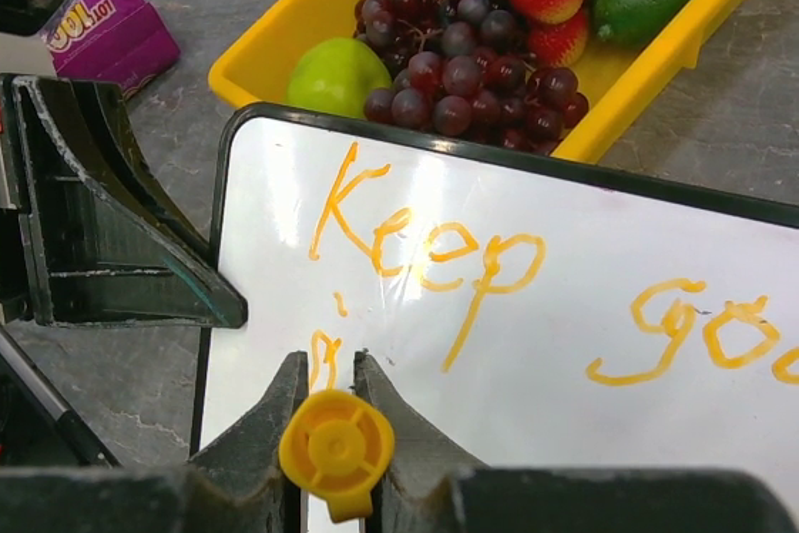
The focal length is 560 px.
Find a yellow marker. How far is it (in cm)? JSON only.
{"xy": [338, 439], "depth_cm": 8.0}
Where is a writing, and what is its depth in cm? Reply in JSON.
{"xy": [677, 322], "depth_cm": 16.0}
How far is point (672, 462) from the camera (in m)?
0.166
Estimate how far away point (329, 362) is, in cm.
22.2
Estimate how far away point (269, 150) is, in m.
0.217
